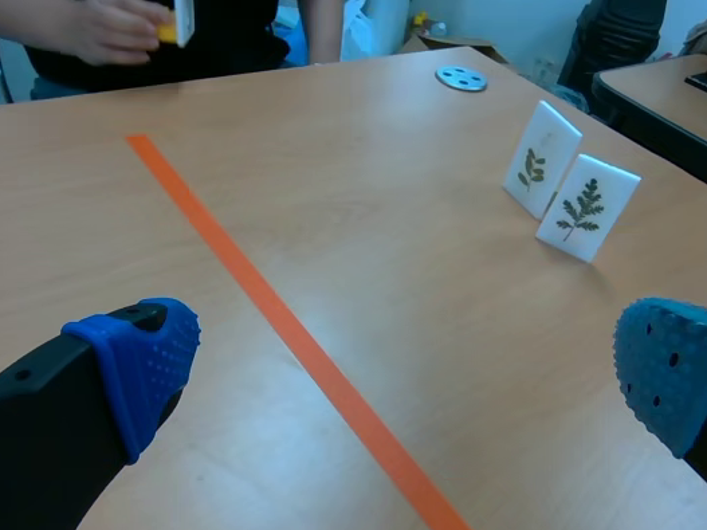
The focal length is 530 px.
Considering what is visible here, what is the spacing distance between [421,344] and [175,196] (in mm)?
248

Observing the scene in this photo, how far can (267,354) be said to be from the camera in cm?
35.7

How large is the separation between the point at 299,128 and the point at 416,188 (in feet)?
0.484

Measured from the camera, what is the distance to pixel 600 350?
409mm

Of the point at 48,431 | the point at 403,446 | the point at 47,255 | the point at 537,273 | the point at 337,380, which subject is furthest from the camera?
the point at 537,273

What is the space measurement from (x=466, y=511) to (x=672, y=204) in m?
0.480

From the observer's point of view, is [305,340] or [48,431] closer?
[48,431]

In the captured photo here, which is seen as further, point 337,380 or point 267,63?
point 267,63

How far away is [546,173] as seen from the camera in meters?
0.517

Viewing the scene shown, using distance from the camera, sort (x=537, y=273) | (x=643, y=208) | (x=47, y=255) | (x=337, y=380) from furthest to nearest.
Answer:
(x=643, y=208), (x=537, y=273), (x=47, y=255), (x=337, y=380)

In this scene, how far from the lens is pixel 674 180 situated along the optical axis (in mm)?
647

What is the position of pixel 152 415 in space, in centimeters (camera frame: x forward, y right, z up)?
(9.6, -3.7, -2.8)

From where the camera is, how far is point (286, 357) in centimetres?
35.7

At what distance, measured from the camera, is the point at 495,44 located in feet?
7.287

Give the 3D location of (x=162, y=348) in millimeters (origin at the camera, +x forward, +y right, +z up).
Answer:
(96, -35, -15)

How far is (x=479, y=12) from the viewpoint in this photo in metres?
2.184

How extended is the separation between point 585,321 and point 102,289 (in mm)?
377

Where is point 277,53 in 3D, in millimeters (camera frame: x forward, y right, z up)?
(886, -125, 346)

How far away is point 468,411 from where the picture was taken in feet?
1.140

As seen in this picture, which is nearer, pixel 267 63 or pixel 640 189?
pixel 640 189

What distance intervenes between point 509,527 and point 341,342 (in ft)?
0.525

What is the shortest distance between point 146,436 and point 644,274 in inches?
20.05

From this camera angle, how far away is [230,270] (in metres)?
0.409
